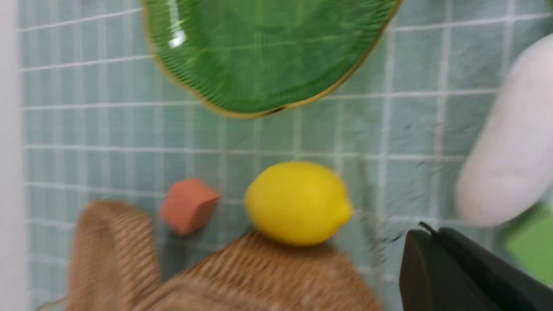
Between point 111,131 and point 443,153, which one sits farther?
point 111,131

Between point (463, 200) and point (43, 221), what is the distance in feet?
1.49

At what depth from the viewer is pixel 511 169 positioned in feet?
0.76

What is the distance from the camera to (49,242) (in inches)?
18.40

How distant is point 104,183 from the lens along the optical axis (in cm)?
41.8

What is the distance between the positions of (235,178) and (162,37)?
0.14m

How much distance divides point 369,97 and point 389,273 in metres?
0.14

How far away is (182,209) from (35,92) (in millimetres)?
259

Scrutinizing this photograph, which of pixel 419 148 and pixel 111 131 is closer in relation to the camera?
pixel 419 148

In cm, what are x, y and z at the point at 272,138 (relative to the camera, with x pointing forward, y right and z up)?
(32.8, -0.6, 1.8)

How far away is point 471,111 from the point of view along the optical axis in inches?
10.48

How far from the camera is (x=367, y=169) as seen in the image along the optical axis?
29.8 cm

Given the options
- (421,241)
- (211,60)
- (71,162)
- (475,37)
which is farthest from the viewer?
(71,162)

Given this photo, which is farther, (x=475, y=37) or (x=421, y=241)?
(x=475, y=37)

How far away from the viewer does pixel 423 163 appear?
0.28m

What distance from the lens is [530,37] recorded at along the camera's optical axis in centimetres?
24.8

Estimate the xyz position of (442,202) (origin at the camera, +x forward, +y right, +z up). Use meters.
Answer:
(0.283, 0.117, -0.031)

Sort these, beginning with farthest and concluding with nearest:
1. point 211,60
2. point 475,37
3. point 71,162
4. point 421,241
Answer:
point 71,162 > point 211,60 > point 475,37 > point 421,241

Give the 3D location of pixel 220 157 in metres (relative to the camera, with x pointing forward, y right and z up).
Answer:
(0.352, -0.053, 0.003)

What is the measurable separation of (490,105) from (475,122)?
14 mm

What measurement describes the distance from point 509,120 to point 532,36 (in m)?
0.06

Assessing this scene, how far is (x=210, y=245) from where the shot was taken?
36.6 cm

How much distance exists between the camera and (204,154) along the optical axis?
359 mm
